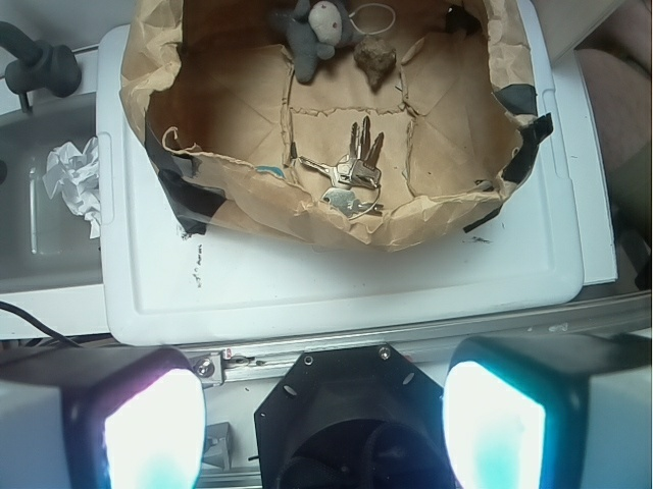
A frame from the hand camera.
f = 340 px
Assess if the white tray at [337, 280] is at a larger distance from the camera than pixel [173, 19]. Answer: yes
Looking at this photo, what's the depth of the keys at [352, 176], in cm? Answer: 28.3 centimeters
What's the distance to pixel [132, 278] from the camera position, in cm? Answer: 28.5 centimeters
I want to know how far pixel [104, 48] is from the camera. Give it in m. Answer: 0.300 meters
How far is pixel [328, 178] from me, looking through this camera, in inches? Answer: 11.3 inches
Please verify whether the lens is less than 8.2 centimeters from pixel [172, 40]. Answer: no
